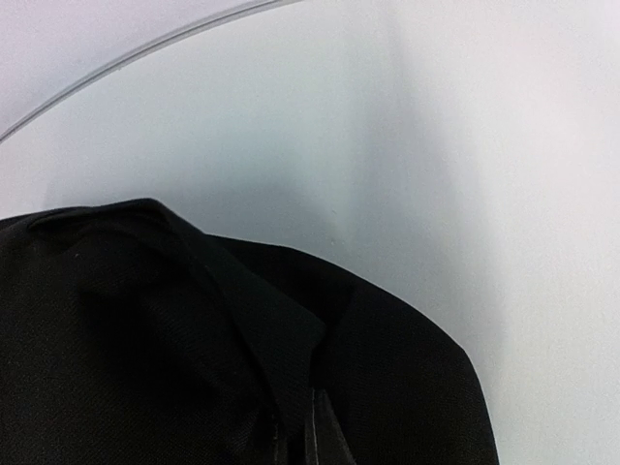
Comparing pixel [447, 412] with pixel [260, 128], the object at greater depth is pixel [260, 128].
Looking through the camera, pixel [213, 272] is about 12.6 cm away.
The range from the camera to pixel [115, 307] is 14.1 cm.
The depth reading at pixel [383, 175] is 18.1 cm.
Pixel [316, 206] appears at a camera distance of 18.9 cm.
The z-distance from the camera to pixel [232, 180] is 21.2 cm.
